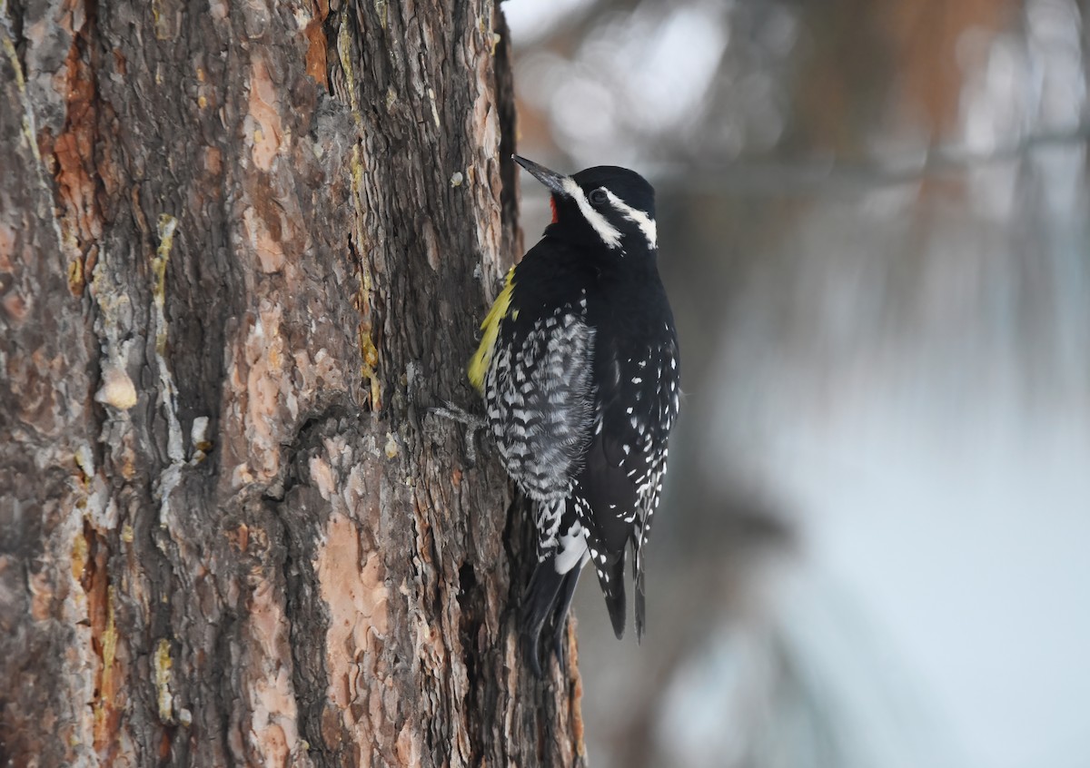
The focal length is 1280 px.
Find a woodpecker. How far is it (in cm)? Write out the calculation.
Location: (585, 387)
Opposite edges: (559, 657), (589, 169)
Size in pixels = sqrt((589 - 559)^2 + (657 - 169)^2) = 489 px
Actual size: about 19.8 cm
Distance from the camera = focal length * actual size / size in pixels = 1280 * 19.8 / 489 = 51.8 cm
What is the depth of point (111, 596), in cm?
37.1
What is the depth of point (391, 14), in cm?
43.7
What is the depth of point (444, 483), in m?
0.45
